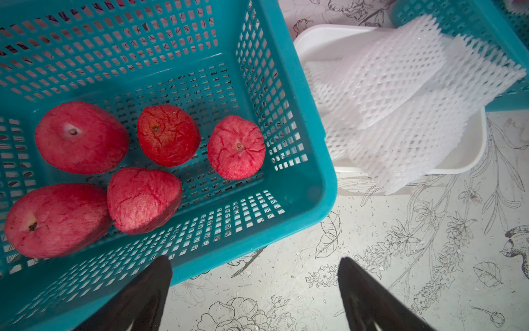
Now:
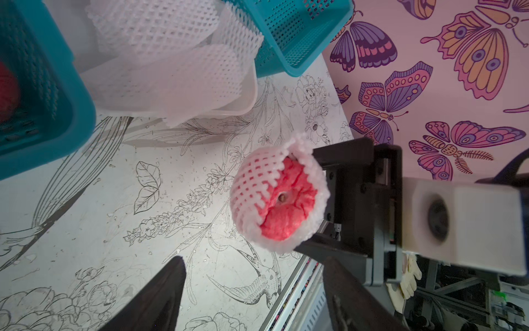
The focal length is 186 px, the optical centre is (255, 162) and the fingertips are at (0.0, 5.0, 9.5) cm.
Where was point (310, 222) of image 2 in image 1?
out of view
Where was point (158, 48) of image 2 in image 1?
[383, 110]
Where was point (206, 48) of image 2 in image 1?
[427, 98]
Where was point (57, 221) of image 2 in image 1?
[265, 249]
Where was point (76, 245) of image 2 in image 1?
[273, 273]
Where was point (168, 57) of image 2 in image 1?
[387, 116]
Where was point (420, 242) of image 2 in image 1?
out of view
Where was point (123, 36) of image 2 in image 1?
[354, 104]
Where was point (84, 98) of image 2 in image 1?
[333, 176]
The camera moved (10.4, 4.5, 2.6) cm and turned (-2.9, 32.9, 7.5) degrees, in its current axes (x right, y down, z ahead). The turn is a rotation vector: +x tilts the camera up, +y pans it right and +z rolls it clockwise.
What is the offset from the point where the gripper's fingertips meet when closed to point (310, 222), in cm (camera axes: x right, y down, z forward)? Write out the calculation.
Match in image 1: out of view, so can't triangulate
Depth by eye: about 12.6 cm
Right of the camera: about 3.8 cm
Down from the camera: about 3.8 cm
Offset = (right, down, depth) - fingertips = (3.8, 3.8, 12.6) - (0.0, 5.0, 9.5) = (3.8, -1.2, 3.1) cm
If I closed now, would that point be between the fingertips? no
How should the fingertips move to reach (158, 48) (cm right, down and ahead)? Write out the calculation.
Match in image 1: (383, 110)
Lens distortion: small
With the camera's turn undone = (383, 110) rotated by (2.9, -32.9, -7.5) degrees = (255, 102)
Shift in x = 255 - 158 = 97 px
Pixels from centre = 255 - 255 = 0 px
Depth = (focal length * move right - pixels from centre * move ahead) / shift = (186 * 10.4 - 0 * 2.6) / 97 = (1934.4 - 0) / 97 = 1934.4 / 97 = 19.9 cm
Right of the camera: about -10.5 cm
Down from the camera: about -11.5 cm
Offset = (right, down, depth) - fingertips = (-10.5, -11.5, 19.9) - (0.0, 5.0, 9.5) = (-10.5, -16.5, 10.4) cm
If I closed now, would that point be between the fingertips? no
